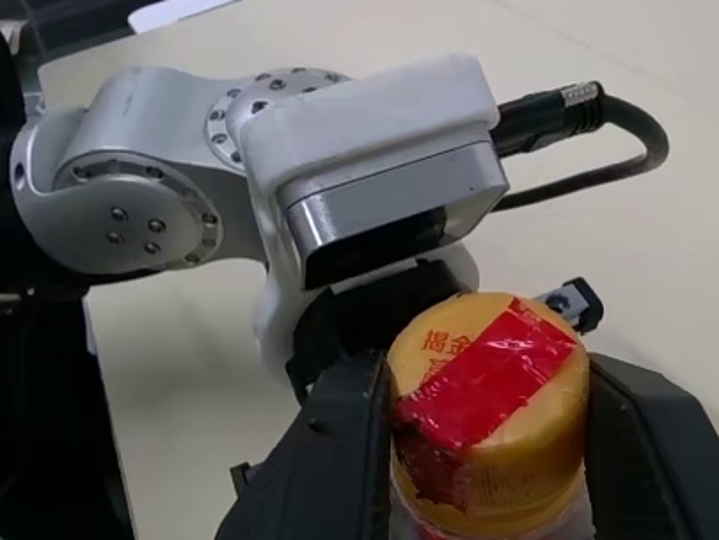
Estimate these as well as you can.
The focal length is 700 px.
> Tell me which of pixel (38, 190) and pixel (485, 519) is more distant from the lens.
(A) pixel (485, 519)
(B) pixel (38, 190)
B
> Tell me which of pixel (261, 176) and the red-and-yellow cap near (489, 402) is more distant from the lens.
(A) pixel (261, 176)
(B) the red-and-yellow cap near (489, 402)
A
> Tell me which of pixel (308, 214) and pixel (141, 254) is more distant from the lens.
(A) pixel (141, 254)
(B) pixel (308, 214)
A
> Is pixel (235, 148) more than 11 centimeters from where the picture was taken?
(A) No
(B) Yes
B
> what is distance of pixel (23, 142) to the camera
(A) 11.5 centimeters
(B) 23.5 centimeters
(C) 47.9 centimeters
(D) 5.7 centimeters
B
